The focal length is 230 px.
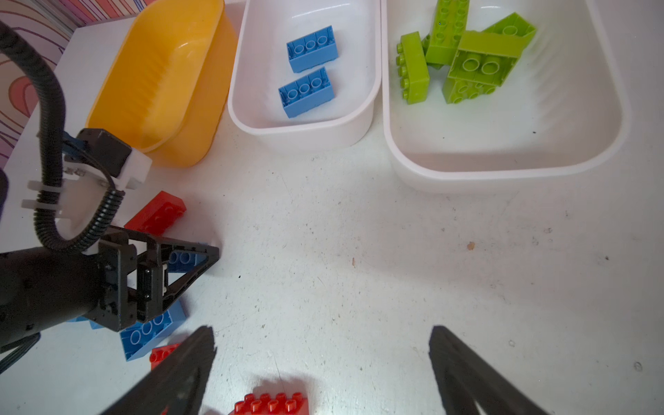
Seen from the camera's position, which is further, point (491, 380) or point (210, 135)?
point (210, 135)

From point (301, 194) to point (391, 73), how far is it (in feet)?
0.578

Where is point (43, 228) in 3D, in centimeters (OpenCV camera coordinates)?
(-18.2, 1.4, 15.3)

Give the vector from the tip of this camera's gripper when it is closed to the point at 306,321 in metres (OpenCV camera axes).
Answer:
(-0.012, 0.058, 0.140)

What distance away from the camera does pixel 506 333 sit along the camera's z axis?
0.192 metres

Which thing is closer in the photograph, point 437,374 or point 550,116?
point 437,374

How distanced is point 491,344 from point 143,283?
0.298 m

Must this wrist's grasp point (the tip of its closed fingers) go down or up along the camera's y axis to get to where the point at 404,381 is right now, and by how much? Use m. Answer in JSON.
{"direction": "down", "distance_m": 0.091}

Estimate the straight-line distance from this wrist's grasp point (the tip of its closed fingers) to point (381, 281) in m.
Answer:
0.148

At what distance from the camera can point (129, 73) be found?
34.9cm

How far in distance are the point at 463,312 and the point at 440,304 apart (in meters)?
0.018

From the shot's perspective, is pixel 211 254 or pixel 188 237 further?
pixel 188 237

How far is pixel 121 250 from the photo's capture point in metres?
0.179

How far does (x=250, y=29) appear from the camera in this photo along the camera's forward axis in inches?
11.50

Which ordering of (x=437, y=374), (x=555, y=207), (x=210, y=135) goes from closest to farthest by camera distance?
1. (x=437, y=374)
2. (x=555, y=207)
3. (x=210, y=135)

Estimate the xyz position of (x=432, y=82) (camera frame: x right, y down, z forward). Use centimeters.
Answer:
(13.2, -13.5, 27.0)

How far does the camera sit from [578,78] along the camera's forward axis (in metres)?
0.194

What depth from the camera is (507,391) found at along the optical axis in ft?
0.203

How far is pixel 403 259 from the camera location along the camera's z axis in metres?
0.228

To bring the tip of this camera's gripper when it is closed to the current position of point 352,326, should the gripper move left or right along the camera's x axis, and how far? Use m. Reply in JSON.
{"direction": "right", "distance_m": 0.033}

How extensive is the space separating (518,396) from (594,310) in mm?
208

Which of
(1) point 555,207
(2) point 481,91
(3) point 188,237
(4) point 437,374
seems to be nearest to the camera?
(4) point 437,374

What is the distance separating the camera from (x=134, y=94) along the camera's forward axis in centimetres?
35.7

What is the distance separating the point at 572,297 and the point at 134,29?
1.975 ft

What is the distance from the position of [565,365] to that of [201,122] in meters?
0.420

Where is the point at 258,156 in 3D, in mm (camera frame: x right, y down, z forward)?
(-80, -61, 306)

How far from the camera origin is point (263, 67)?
314 millimetres
